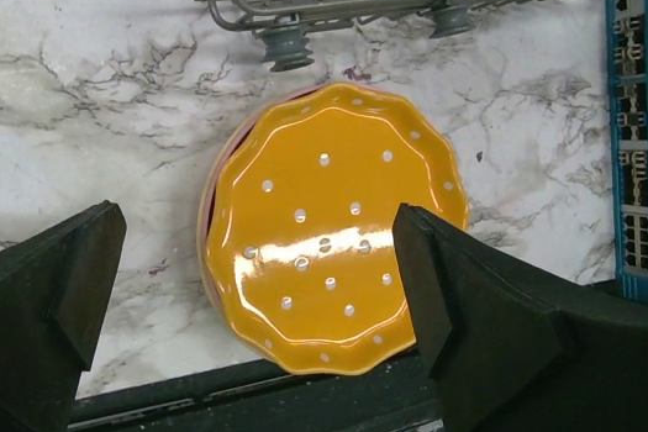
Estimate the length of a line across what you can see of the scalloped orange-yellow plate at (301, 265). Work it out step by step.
Actual size ≈ 19.2 cm
Opposite edges: (273, 359), (387, 93)
Apparent size = √((387 − 273)² + (359 − 93)²) = 289 px
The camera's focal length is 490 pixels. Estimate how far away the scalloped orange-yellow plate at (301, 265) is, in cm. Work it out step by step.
Depth = focal length × actual size ÷ apparent size = 490 × 19.2 ÷ 289 = 32.6 cm
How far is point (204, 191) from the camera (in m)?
0.302
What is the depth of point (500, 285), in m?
0.084
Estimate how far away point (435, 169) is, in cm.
36.0
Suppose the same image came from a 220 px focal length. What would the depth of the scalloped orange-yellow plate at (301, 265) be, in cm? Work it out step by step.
Depth = focal length × actual size ÷ apparent size = 220 × 19.2 ÷ 289 = 14.6 cm
